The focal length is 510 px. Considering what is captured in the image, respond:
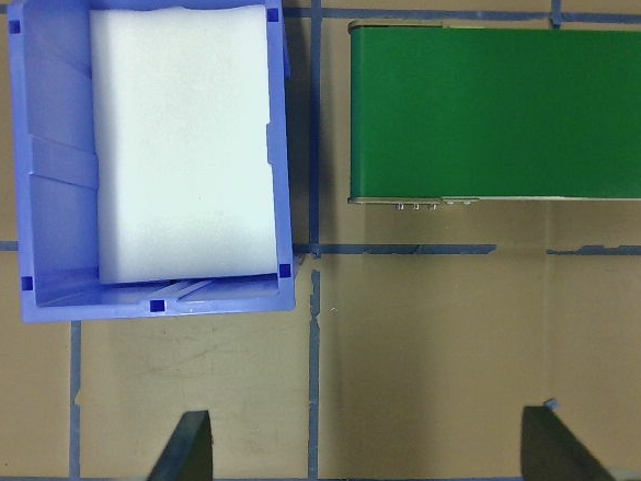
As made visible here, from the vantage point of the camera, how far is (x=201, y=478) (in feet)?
0.425

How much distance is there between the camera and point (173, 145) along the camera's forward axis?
46.9 cm

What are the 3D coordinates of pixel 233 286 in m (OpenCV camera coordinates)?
(-0.074, 0.039, 0.435)

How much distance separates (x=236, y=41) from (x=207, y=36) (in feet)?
0.088

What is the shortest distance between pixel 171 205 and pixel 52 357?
204mm

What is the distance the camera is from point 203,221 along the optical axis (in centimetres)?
46.8

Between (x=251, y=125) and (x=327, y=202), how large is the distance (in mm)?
105

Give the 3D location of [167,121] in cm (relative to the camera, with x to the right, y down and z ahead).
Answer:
(-14.2, -11.0, 46.9)

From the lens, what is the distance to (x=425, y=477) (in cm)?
51.0

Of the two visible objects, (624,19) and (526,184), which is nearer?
(526,184)

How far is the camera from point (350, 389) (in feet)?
1.670

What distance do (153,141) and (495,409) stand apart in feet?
1.385

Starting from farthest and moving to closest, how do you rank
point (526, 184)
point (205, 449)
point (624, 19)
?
point (624, 19) → point (526, 184) → point (205, 449)

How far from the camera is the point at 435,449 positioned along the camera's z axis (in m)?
0.509

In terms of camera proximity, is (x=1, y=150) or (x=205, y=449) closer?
(x=205, y=449)

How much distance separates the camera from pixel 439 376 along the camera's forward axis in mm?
508

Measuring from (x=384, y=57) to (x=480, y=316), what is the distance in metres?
0.266

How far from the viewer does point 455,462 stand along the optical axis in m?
0.509

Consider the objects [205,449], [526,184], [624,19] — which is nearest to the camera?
[205,449]

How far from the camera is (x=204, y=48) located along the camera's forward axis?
46.9 centimetres

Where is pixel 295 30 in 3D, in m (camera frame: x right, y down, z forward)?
(-0.025, -0.210, 0.504)

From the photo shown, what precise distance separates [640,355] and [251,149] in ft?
1.432

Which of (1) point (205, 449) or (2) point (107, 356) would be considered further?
(2) point (107, 356)
